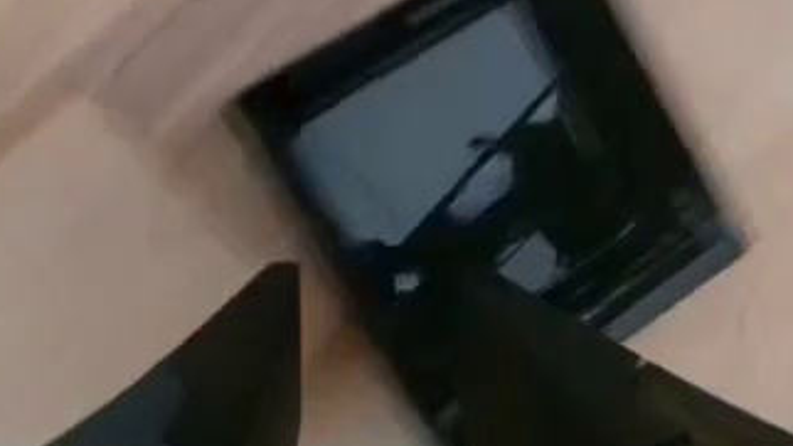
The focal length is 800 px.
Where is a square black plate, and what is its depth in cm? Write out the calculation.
Pixel: (474, 141)
Edge pixels: (342, 276), (657, 98)
Span in pixels = √((657 − 342)² + (276 − 98)²) = 362 px
True span ≈ 5.9 cm
Distance = focal length × true span / span in pixels = 800 × 5.9 / 362 = 13.0 cm
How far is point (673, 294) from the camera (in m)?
0.129
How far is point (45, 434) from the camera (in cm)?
11.8
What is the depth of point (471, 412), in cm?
9.3
